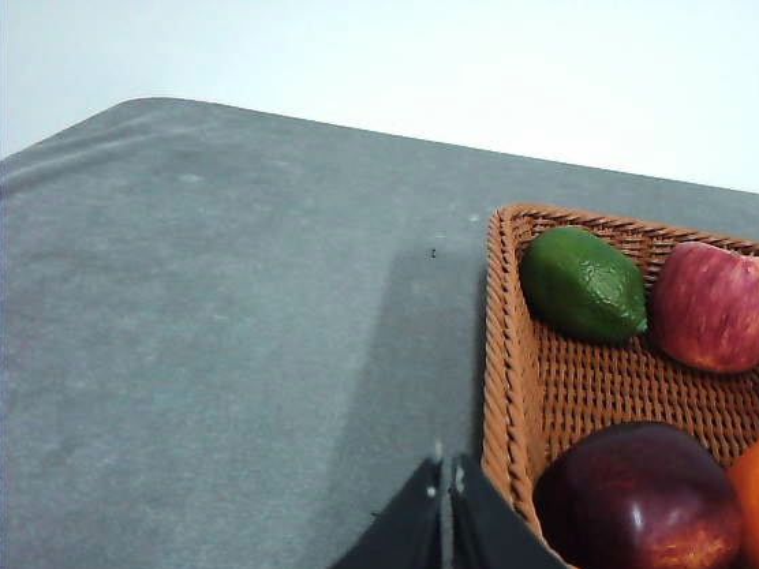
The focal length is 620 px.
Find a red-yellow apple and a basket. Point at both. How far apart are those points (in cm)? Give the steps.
Red-yellow apple: at (718, 302), depth ≈ 32.7 cm
Basket: at (554, 388), depth ≈ 33.5 cm
Difference in the image plane ≈ 9.6 cm
Depth difference = 33.5 - 32.7 = 0.8 cm
Total distance = sqrt(difference in the image plane^2 + depth difference^2) = sqrt(9.6^2 + 0.8^2) = 9.6 cm
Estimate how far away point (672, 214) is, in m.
0.631
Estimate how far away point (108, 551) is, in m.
0.226
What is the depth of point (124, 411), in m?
0.287
